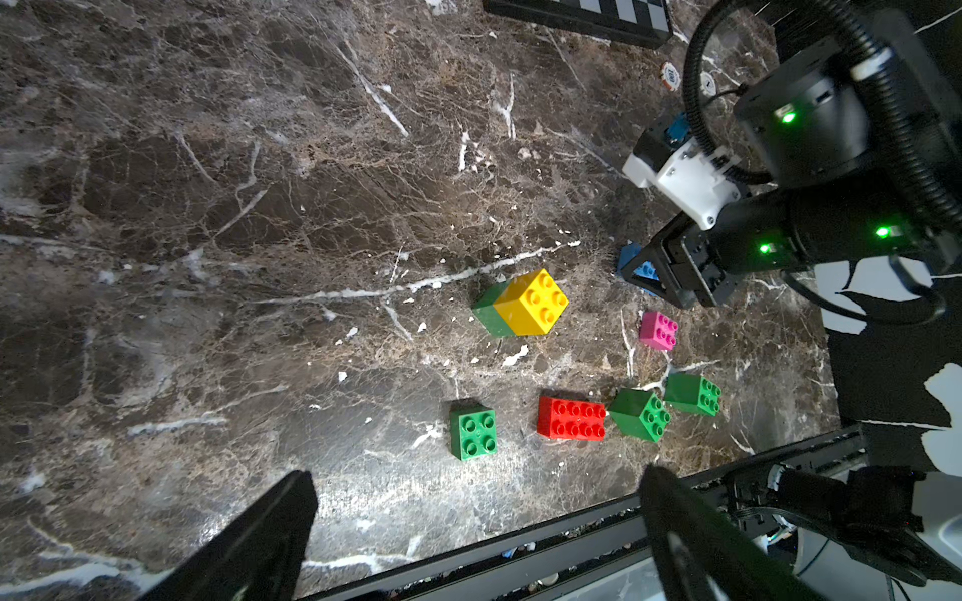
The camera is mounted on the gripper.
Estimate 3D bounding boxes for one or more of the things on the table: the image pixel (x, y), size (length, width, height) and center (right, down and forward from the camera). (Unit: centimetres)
- green toy block: [473, 434]; [3.4, 3.2, 2.3]; [-0.8, 9.7, 27.3] cm
- red toy block: [559, 418]; [6.3, 3.1, 2.4]; [8.3, 10.1, 31.8] cm

